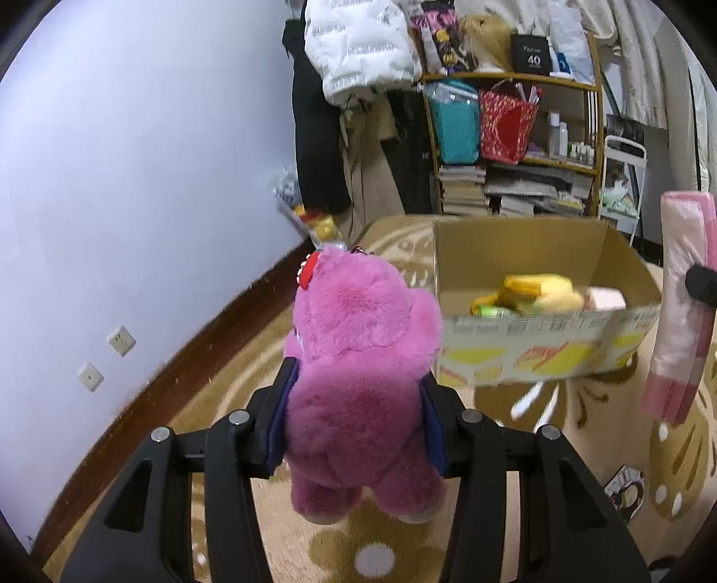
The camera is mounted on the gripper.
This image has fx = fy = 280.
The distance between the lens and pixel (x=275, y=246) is 1.227 meters.
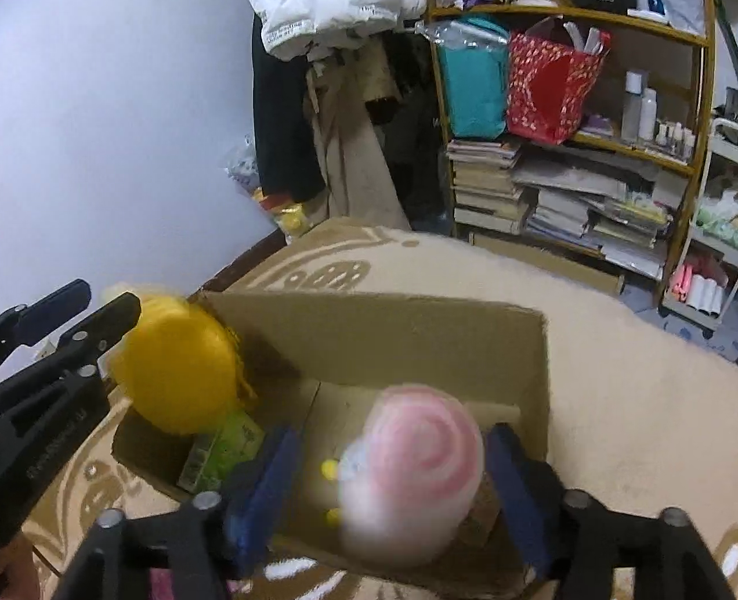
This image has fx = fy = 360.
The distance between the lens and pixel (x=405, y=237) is 0.491 meters.
